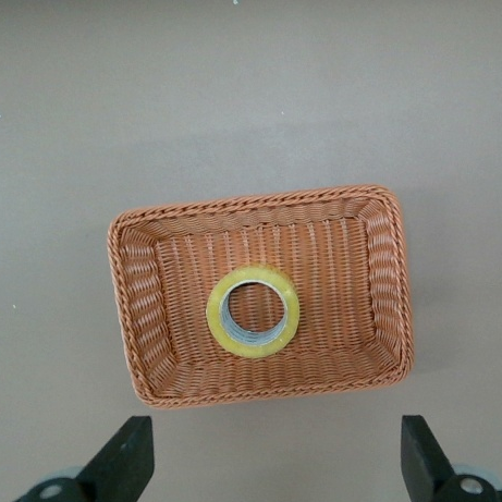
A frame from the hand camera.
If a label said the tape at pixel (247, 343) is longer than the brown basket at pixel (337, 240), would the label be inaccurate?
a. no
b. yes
b
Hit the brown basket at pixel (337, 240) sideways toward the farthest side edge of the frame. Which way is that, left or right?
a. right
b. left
b
